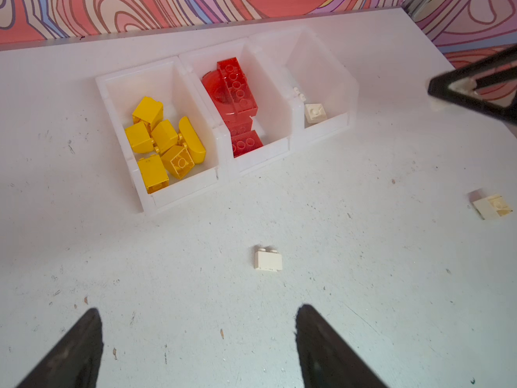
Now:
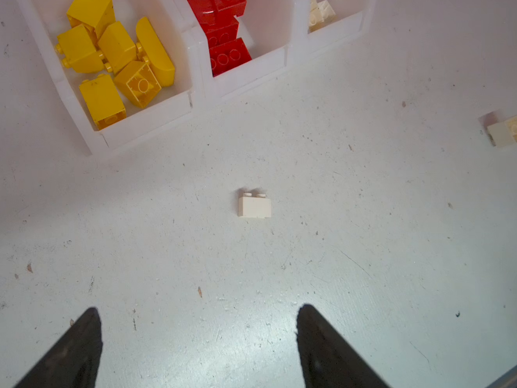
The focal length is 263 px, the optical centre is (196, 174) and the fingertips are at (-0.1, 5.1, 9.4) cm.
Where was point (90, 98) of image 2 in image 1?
[144, 171]
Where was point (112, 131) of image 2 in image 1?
[158, 195]
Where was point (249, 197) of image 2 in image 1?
[263, 252]
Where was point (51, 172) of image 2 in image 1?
[109, 225]
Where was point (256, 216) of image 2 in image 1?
[270, 269]
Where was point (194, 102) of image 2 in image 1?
[219, 176]
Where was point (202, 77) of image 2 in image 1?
[226, 158]
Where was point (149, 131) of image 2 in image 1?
[185, 195]
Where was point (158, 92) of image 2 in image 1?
[192, 167]
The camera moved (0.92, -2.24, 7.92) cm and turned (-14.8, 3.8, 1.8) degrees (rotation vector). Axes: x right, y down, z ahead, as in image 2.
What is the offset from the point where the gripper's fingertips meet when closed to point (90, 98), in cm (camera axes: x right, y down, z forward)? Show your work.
In image 1: (144, 171)
Lens distortion: small
With the camera's turn undone = (144, 171) rotated by (14.8, -3.8, -1.8) degrees = (122, 103)
Parallax in x = 122 - 90 = 32 px
Pixels from centre = 122 - 196 = -74 px
Depth = (focal length * move right - pixels from centre * move ahead) / parallax = (263 * 0.92 - (-74) * 7.92) / 32 = (241.96 - (-586.08)) / 32 = 828.04 / 32 = 25.9 cm
Right of the camera ~ -10.4 cm
Down from the camera ~ -7.1 cm
From the fingertips = (right, down, depth) - fingertips = (-10.4, -7.1, 25.9) - (-0.1, 5.1, 9.4) = (-10.3, -12.2, 16.5) cm
If I closed now, would that point be between the fingertips? no
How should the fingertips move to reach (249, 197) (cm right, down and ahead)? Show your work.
In image 1: (263, 252)
Lens distortion: small, but non-square pixels can throw off triangulation
Depth by eye ~ 28.2 cm
Right of the camera ~ 5.7 cm
Down from the camera ~ 2.3 cm
From the fingertips = (right, down, depth) - fingertips = (5.7, 2.3, 28.2) - (-0.1, 5.1, 9.4) = (5.8, -2.8, 18.8) cm
If I closed now, would that point be between the fingertips? no
